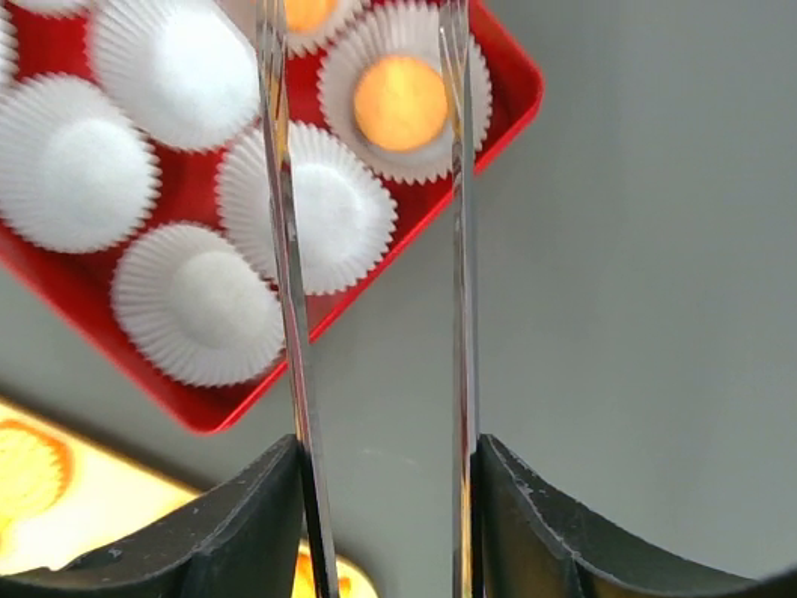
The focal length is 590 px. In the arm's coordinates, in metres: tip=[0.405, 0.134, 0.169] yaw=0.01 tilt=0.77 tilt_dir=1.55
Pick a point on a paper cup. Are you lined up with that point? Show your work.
Paper cup: pixel (428, 155)
Going straight down, the gripper lands at: (382, 376)
Gap right in the picture ≈ 0.019 m
Gap up in the picture ≈ 0.103 m
Picture right, in the arm's axes = (cos(yaw), sin(yaw)) = (cos(0.01), sin(0.01)) = (1.000, 0.010)
Picture up, in the arm's axes = (-sin(yaw), cos(yaw)) = (-0.010, 1.000)
Move = gap right · picture right + gap up · picture up = 0.019 · (1.000, 0.010) + 0.103 · (-0.010, 1.000) = (0.018, 0.103) m
Goal = tip + move = (0.405, 0.134) + (0.018, 0.103) = (0.423, 0.237) m
Length of the move = √(0.018² + 0.103²) = 0.105 m
Lined up (within 0.02 m)? 0.105 ≥ 0.02, so no
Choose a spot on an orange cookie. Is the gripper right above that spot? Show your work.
Orange cookie: pixel (400, 101)
Going straight down, the gripper lands at: (382, 376)
Gap right in the picture ≈ 0.006 m
Gap up in the picture ≈ 0.128 m
Picture right, in the arm's axes = (cos(yaw), sin(yaw)) = (cos(0.01), sin(0.01)) = (1.000, 0.010)
Picture up, in the arm's axes = (-sin(yaw), cos(yaw)) = (-0.010, 1.000)
Move = gap right · picture right + gap up · picture up = 0.006 · (1.000, 0.010) + 0.128 · (-0.010, 1.000) = (0.005, 0.128) m
Goal = tip + move = (0.405, 0.134) + (0.005, 0.128) = (0.410, 0.262) m
Length of the move = √(0.005² + 0.128²) = 0.128 m
Lined up (within 0.02 m)? 0.128 ≥ 0.02, so no
